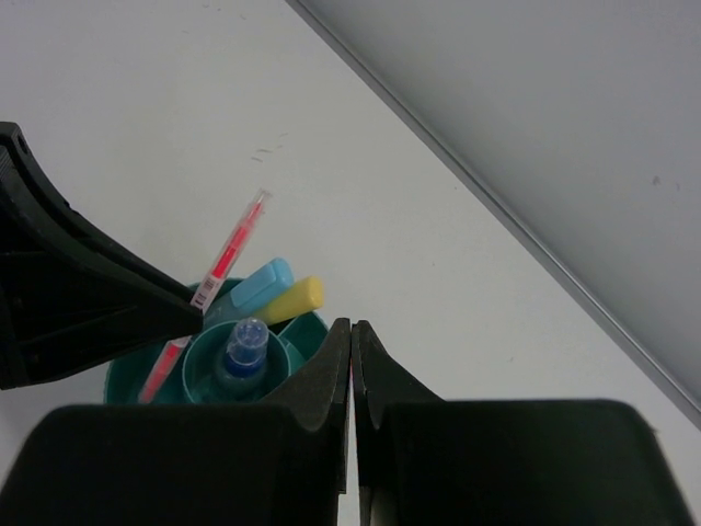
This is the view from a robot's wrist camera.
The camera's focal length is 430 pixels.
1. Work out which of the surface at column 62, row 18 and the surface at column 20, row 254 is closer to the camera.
surface at column 20, row 254
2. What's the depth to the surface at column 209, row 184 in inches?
17.9
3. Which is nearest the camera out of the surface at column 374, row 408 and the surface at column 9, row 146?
surface at column 374, row 408
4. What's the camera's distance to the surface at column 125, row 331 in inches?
8.1
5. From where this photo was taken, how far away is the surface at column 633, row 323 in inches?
22.0
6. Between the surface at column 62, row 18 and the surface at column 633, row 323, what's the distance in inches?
31.7
